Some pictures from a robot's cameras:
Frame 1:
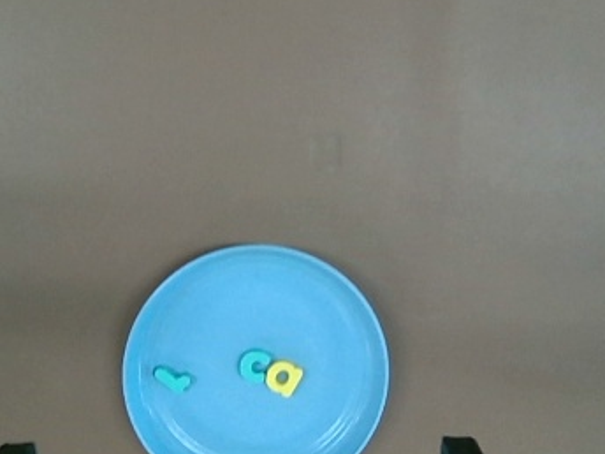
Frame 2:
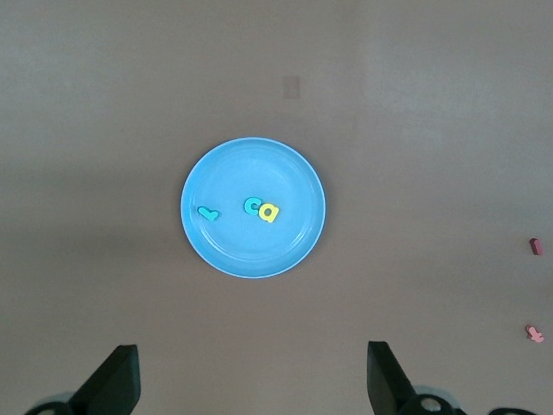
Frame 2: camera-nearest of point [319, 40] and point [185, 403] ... Point [319, 40].
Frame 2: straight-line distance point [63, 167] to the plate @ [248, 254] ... 0.280 m.
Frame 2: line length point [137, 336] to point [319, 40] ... 0.499 m.
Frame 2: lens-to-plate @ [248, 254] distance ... 0.561 m.
